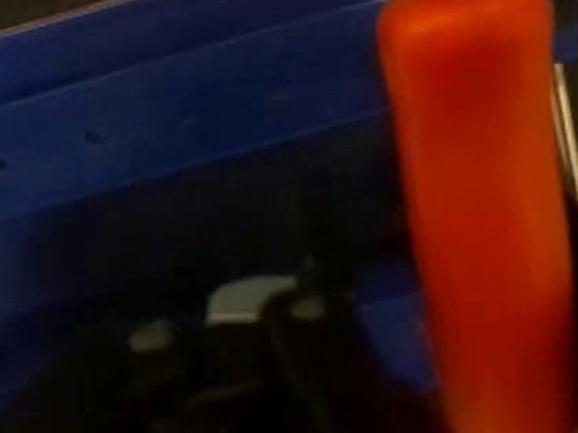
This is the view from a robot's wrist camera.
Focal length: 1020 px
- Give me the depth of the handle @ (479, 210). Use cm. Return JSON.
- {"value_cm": 13.6}
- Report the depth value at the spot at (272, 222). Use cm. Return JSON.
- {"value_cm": 29.5}
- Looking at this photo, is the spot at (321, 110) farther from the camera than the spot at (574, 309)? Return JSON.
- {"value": true}
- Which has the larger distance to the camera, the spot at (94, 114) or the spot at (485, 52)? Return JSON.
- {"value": "spot at (94, 114)"}
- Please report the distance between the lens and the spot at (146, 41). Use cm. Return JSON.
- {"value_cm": 24.8}
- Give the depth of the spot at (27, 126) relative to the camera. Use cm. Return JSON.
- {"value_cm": 22.1}
